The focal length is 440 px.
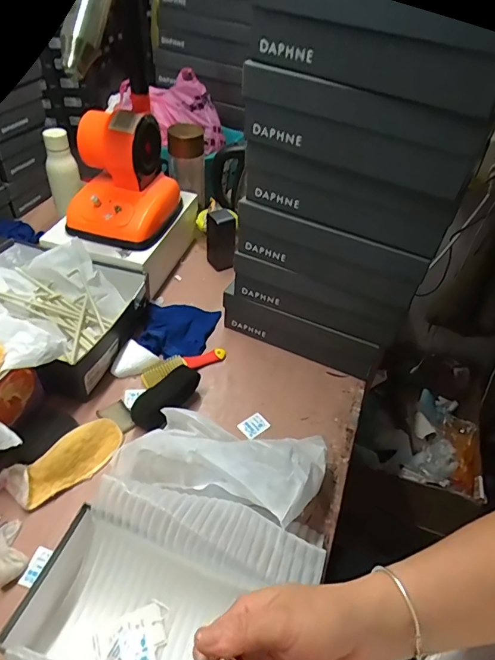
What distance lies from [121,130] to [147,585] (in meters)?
0.728

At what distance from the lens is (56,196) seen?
0.995 m

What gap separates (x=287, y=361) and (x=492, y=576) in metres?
0.536

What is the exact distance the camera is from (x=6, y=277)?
0.844 m

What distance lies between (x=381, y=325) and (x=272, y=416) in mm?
237

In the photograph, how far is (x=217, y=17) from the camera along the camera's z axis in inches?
39.71

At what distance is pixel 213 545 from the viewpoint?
0.499m

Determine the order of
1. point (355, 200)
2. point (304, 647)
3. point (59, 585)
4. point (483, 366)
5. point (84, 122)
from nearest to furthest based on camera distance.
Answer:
point (304, 647) → point (59, 585) → point (355, 200) → point (84, 122) → point (483, 366)

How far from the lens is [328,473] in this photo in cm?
67.9

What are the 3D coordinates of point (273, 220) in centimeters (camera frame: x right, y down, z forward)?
(4.0, -16.7, 67.6)

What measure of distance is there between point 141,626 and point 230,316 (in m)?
0.516

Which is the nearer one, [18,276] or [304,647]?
[304,647]

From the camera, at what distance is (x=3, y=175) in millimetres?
1016

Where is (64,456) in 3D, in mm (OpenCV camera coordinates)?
(-263, 181, 635)

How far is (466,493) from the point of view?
1024mm

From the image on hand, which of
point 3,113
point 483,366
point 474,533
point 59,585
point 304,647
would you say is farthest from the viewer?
point 483,366

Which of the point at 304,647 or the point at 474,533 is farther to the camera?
the point at 474,533

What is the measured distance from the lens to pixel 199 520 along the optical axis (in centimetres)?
50.8

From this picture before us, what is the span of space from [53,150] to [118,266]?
315mm

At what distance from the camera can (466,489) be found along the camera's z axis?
1029 millimetres

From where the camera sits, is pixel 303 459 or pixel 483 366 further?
pixel 483 366

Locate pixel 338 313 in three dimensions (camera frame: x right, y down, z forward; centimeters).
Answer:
(15.1, -2.7, 73.4)

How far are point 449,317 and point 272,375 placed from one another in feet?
2.010
